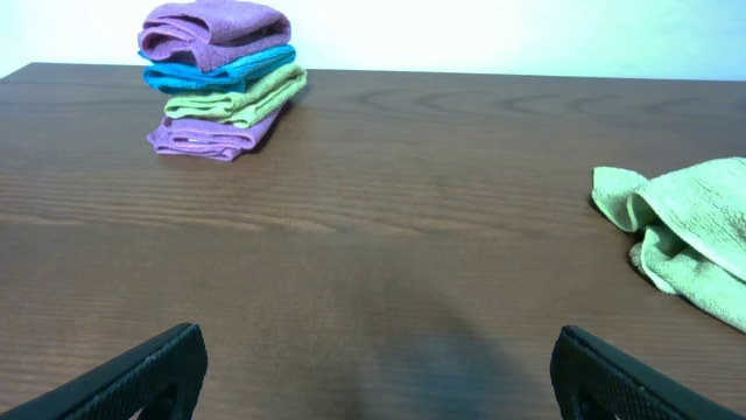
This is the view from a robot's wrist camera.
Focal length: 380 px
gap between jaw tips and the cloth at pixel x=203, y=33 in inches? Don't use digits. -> fifteen inches
